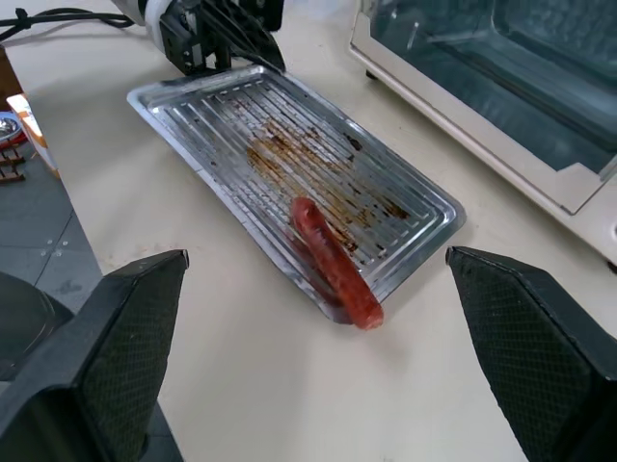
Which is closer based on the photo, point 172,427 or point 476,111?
point 172,427

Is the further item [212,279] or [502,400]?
[212,279]

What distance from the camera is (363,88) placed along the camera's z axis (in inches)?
15.82

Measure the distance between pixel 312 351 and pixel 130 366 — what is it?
14.5cm

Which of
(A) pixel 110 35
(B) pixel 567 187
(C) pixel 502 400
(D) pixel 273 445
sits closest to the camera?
(C) pixel 502 400

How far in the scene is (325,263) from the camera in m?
0.21

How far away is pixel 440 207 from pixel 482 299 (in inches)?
7.83

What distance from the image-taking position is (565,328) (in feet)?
0.20

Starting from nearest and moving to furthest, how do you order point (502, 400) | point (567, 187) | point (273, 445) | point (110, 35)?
1. point (502, 400)
2. point (273, 445)
3. point (567, 187)
4. point (110, 35)

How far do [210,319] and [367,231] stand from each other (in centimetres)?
11.5

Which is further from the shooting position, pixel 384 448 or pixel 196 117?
pixel 196 117

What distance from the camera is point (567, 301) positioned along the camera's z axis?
6.8cm

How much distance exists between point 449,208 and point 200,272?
0.18 m

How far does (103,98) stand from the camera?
334mm

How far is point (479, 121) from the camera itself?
309 mm

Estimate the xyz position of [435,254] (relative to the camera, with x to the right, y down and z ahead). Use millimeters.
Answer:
(88, 16, 254)

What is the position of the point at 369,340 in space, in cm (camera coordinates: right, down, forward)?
(3.7, 6.0, 21.0)

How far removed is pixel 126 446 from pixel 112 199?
0.23m

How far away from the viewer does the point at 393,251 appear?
244mm

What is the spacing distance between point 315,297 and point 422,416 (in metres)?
0.08

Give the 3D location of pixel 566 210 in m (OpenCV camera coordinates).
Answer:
(0.187, -0.015, 0.268)

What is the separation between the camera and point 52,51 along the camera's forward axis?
37.2 centimetres

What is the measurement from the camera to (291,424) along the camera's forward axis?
18.0cm
